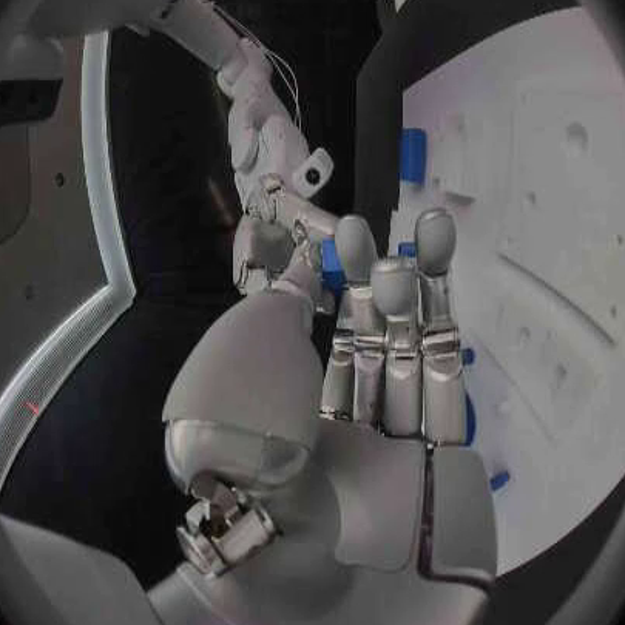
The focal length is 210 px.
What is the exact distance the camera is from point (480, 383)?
15.6 centimetres

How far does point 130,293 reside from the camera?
132.6 cm

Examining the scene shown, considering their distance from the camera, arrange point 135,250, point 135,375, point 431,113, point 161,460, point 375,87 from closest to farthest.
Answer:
point 431,113
point 375,87
point 161,460
point 135,375
point 135,250

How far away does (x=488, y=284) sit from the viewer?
0.468ft

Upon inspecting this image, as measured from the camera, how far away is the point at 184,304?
55.83 inches

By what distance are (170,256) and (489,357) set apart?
5.530ft

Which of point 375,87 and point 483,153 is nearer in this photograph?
point 483,153

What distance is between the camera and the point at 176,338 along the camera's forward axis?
3.722 feet

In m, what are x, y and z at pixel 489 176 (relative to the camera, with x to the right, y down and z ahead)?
(0.155, -0.092, 0.126)

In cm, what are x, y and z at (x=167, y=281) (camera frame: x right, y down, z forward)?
(-117.6, -18.6, 144.5)

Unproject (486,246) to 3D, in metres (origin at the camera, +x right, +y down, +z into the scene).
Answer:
(0.156, -0.045, 0.143)

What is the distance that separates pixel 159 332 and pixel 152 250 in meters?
0.538

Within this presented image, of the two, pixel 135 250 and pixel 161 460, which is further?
pixel 135 250

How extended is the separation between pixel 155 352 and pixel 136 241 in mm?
809

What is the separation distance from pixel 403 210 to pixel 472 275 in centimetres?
17.8

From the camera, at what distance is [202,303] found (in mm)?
1454

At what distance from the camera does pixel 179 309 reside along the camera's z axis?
136.8 centimetres

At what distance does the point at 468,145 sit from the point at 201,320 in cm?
147.8

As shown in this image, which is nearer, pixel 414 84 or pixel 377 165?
pixel 414 84

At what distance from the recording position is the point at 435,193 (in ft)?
0.702

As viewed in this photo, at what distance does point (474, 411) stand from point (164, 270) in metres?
1.840

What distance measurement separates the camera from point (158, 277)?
1.421 m

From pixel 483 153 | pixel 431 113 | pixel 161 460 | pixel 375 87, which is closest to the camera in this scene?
pixel 483 153
